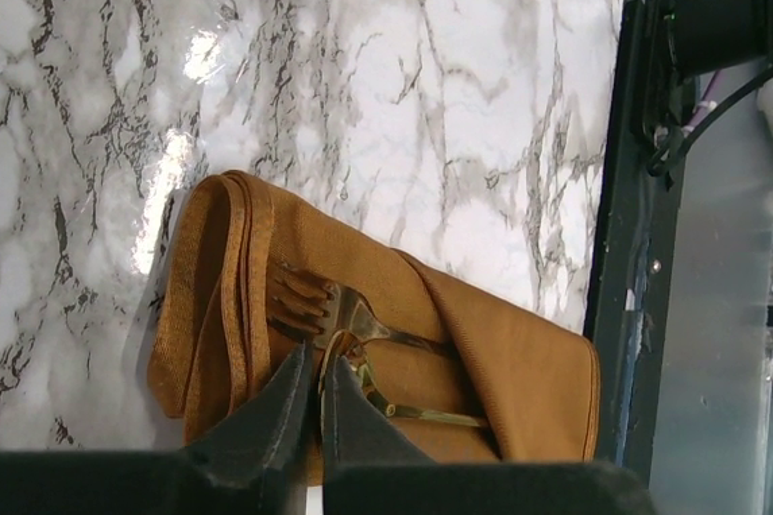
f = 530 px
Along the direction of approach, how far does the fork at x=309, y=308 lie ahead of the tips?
1.0 in
